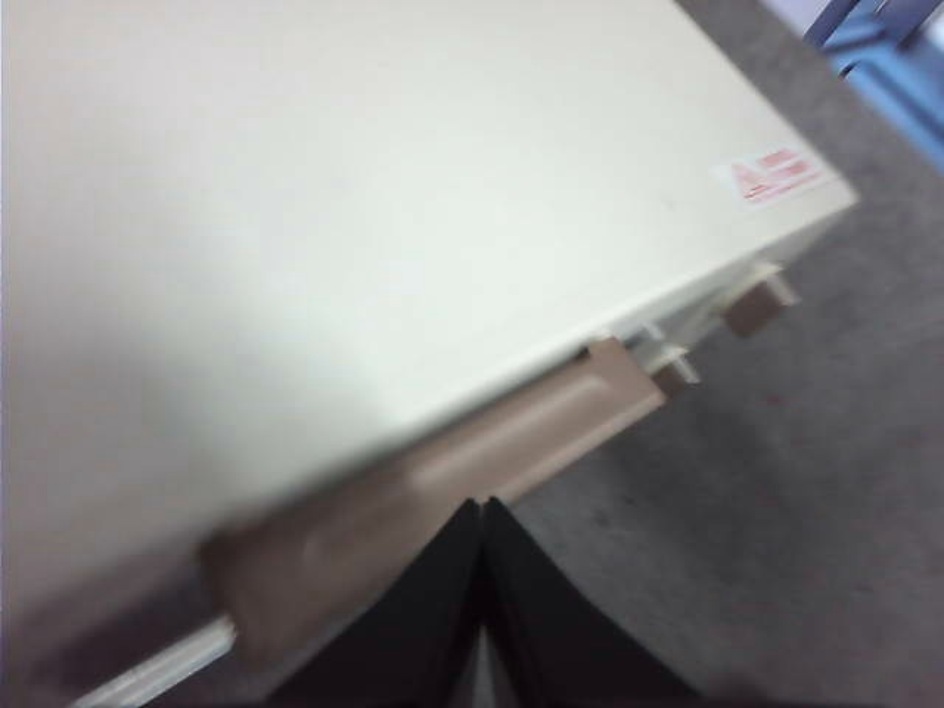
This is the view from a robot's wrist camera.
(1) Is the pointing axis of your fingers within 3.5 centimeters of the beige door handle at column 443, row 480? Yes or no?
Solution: Yes.
